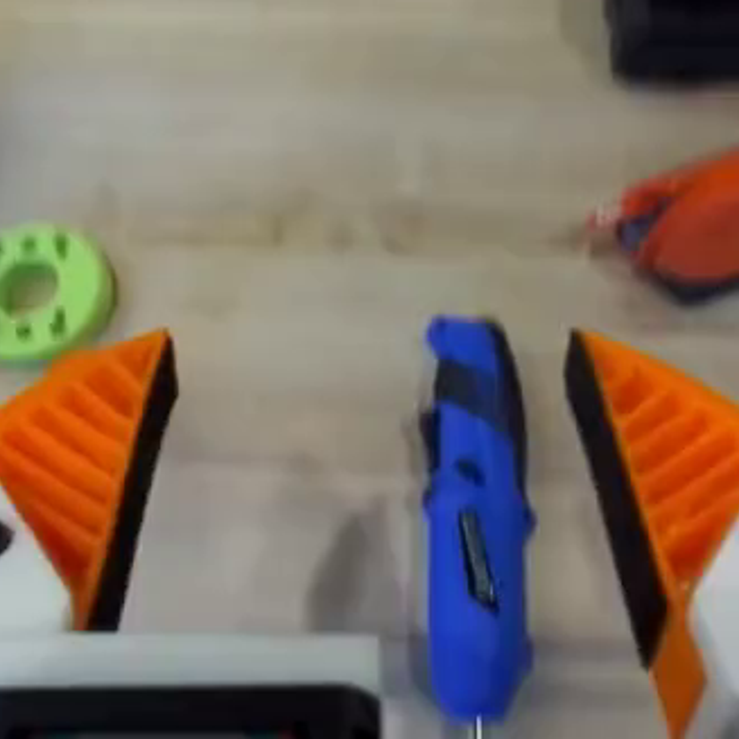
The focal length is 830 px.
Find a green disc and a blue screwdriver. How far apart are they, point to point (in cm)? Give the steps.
Green disc: at (35, 283), depth ≈ 49.5 cm
Blue screwdriver: at (473, 423), depth ≈ 41.9 cm
Gap in the image plane ≈ 26.4 cm
Depth gap = 49.5 - 41.9 = 7.6 cm
Straight-line distance = √(gap in the image plane² + depth gap²) = √(26.4² + 7.6²) = 27.5 cm
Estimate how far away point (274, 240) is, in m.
0.507
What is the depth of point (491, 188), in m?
0.518
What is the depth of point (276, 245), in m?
0.505
